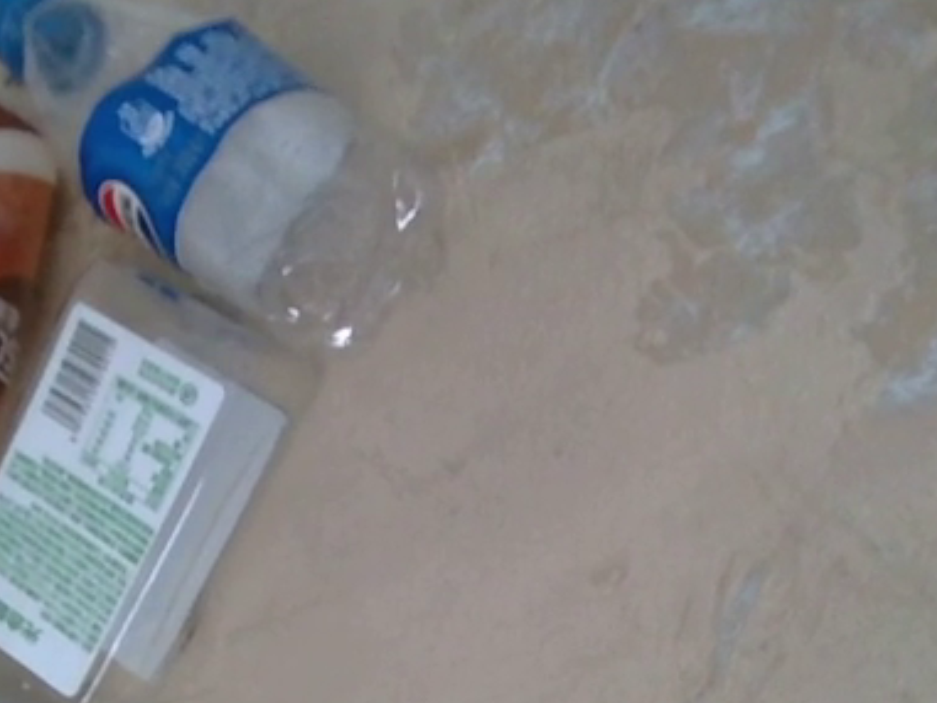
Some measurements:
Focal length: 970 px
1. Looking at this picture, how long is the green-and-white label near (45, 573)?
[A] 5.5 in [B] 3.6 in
B
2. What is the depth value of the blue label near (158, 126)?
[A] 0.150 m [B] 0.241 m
B
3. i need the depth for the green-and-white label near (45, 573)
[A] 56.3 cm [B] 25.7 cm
B
